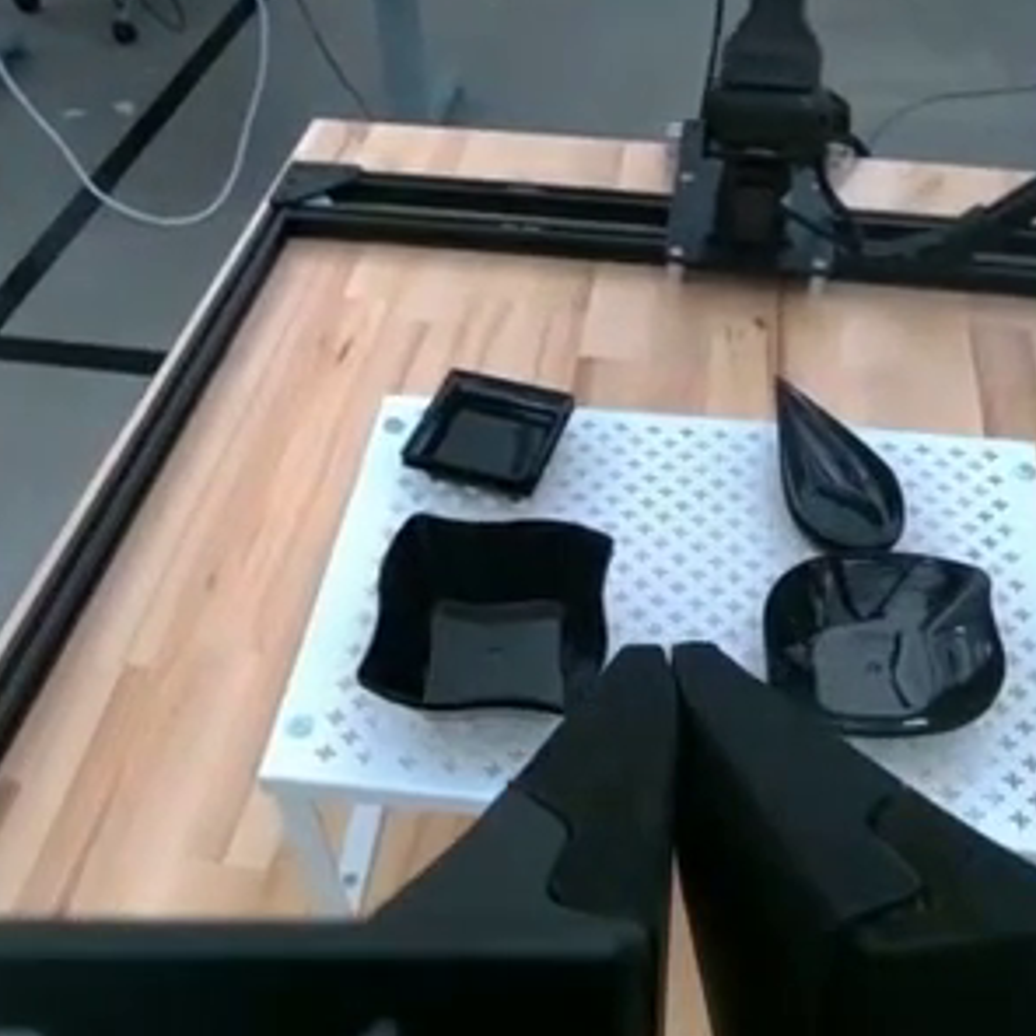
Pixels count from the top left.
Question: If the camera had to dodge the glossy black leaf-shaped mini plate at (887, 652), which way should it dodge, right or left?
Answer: Left.

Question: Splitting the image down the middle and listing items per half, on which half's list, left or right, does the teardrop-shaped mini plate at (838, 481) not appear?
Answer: Left.

